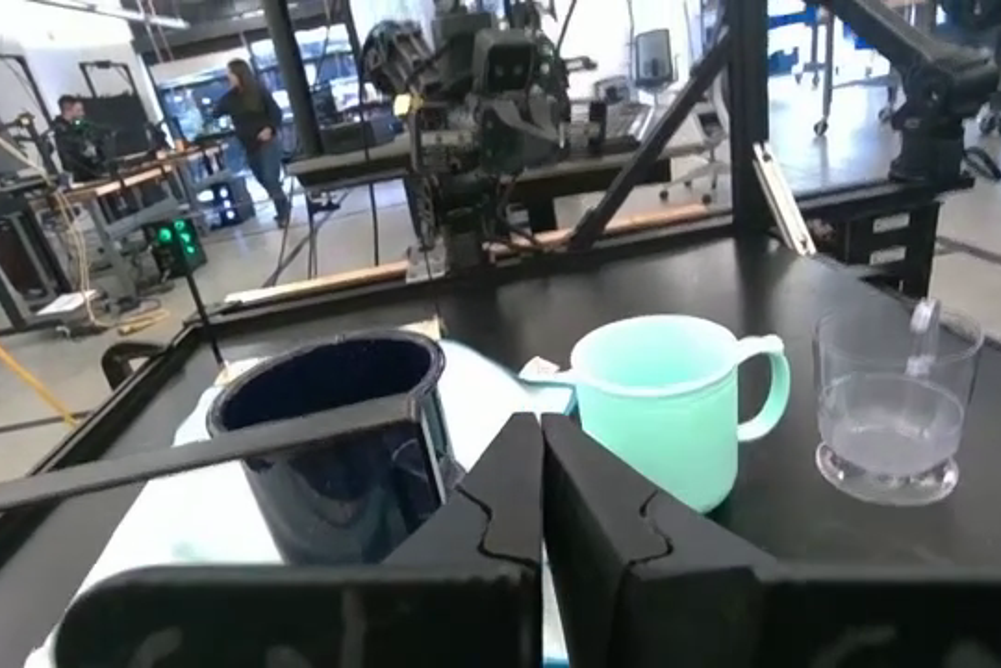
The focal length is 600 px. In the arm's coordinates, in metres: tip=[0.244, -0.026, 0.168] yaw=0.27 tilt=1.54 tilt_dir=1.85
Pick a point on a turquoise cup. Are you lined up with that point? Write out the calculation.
Turquoise cup: at (655, 362)
Where the gripper would land, going straight down: below the picture
Error right in the picture: about 0.072 m
Error up in the picture: about 0.226 m
Picture right, in the arm's axes = (cos(yaw), sin(yaw)) = (cos(0.27), sin(0.27)) = (0.964, 0.267)
Picture up, in the arm's axes = (-sin(yaw), cos(yaw)) = (-0.267, 0.964)
Move = error right * picture right + error up * picture up = 0.072 * (0.964, 0.267) + 0.226 * (-0.267, 0.964) = (0.009, 0.237) m
Target = tip + move = (0.244, -0.026) + (0.009, 0.237) = (0.253, 0.211) m
Length of the move = sqrt(0.009^2 + 0.237^2) = 0.237 m
Lined up (within 0.02 m)? 0.237 >= 0.02, so no
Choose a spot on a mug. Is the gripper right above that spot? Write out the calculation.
Mug: at (351, 490)
Where the gripper would land, going straight down: below the picture
Error right in the picture: about -0.071 m
Error up in the picture: about 0.087 m
Picture right, in the arm's axes = (cos(yaw), sin(yaw)) = (cos(0.27), sin(0.27)) = (0.964, 0.267)
Picture up, in the arm's axes = (-sin(yaw), cos(yaw)) = (-0.267, 0.964)
Move = error right * picture right + error up * picture up = -0.071 * (0.964, 0.267) + 0.087 * (-0.267, 0.964) = (-0.092, 0.065) m
Target = tip + move = (0.244, -0.026) + (-0.092, 0.065) = (0.152, 0.039) m
Length of the move = sqrt((-0.092)^2 + 0.065^2) = 0.113 m
Lined up (within 0.02 m)? 0.113 >= 0.02, so no
